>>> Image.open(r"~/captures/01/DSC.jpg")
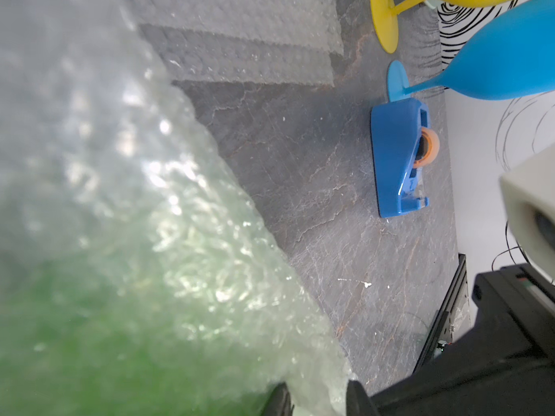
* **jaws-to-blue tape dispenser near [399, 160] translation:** right by 8.9 centimeters, then up by 2.5 centimeters, then forward by 23.2 centimeters
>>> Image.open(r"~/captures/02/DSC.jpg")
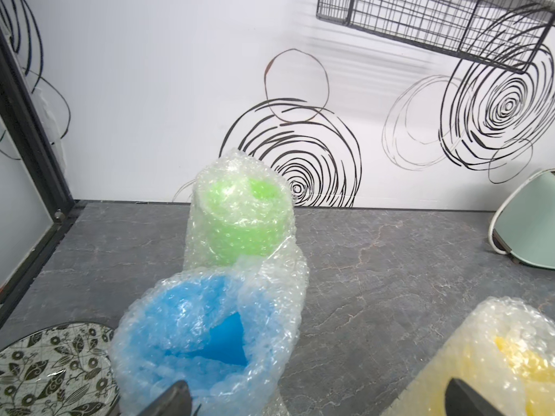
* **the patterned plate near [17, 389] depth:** 22.7 centimeters
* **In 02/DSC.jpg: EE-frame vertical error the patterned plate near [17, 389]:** down by 12.3 centimeters
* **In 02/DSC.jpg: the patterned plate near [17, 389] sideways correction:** left by 25.3 centimeters
